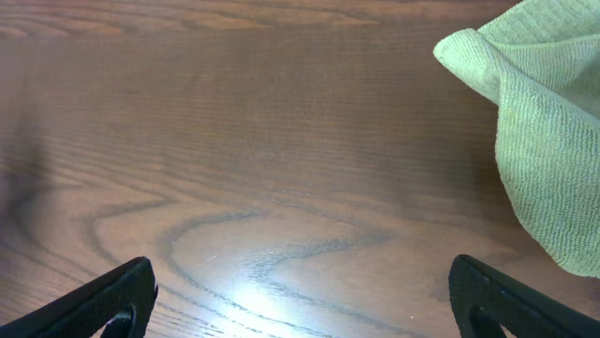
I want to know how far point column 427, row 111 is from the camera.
Roughly 23.9 cm.
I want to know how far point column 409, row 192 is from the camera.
Roughly 22.9 cm.
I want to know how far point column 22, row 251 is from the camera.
Roughly 31.7 cm.
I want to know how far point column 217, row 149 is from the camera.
Roughly 28.1 cm.
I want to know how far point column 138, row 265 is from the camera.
Roughly 8.7 cm.
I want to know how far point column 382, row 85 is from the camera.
Roughly 25.3 cm.
